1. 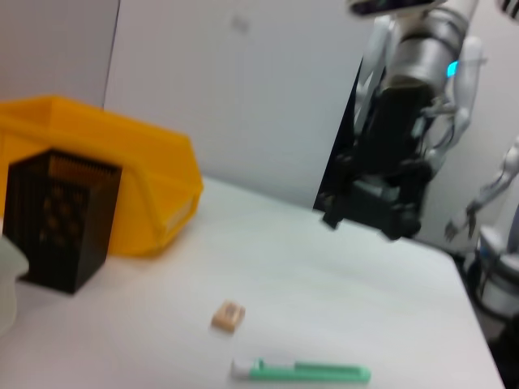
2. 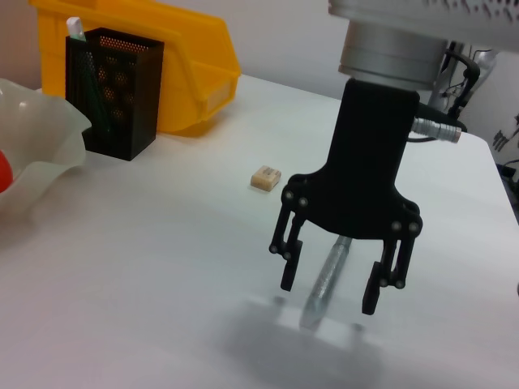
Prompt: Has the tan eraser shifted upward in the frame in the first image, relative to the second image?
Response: no

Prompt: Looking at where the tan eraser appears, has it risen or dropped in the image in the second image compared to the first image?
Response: risen

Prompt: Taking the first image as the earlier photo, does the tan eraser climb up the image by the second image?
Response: yes

